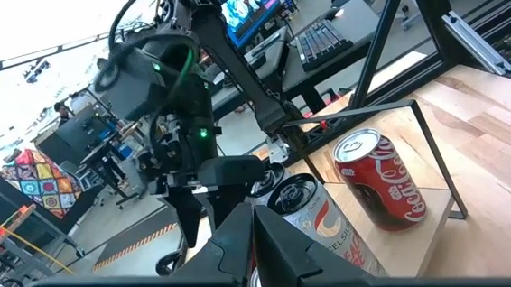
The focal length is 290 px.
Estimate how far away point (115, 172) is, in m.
4.700
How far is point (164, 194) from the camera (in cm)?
37.6
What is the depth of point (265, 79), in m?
0.989
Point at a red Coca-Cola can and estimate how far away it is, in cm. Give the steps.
Pixel: (370, 166)
Edges: (350, 132), (407, 228)
Apparent span = √((407 − 350)² + (228 − 132)²) = 112 px
Actual span ≈ 13.0 cm
Distance from the camera = focal length × actual span / apparent span = 290 × 13.0 / 112 = 33.7 cm
